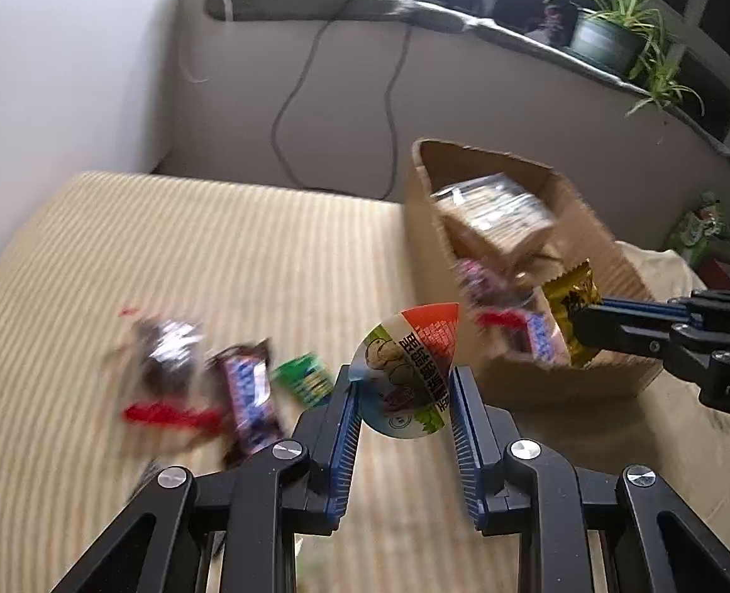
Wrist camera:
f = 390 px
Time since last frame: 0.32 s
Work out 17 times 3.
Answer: It is 51.
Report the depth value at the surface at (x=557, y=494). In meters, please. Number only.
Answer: 0.060
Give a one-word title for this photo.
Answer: Sorting
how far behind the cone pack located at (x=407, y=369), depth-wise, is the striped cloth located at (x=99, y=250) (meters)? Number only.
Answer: 0.140
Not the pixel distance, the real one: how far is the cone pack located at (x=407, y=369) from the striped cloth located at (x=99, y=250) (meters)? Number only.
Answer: 0.266
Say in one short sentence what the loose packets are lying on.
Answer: They are lying on a surface with beige stripes.
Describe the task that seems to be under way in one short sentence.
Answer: A robot seems to be picking up small wrapped items and putting them in a box.
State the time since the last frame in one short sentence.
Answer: The time since the last frame is 0.32 s.
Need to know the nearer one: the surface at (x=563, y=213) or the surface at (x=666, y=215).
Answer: surface at (x=563, y=213)
